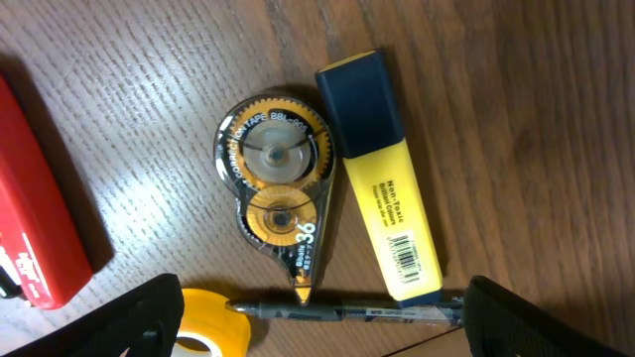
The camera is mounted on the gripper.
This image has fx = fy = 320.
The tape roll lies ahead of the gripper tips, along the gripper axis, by 1.4 inches.
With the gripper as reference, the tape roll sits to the left.
